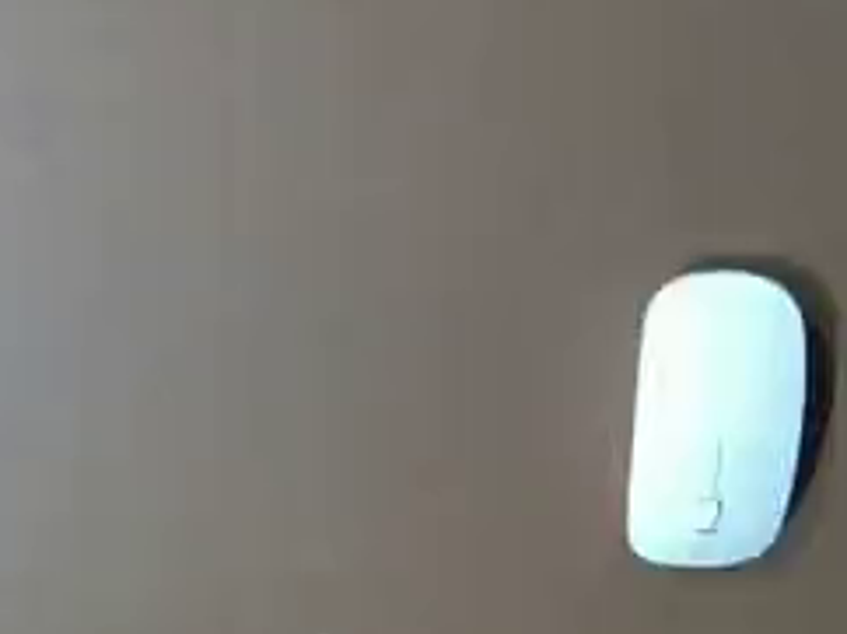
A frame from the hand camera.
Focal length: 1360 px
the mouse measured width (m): 0.060
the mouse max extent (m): 0.114
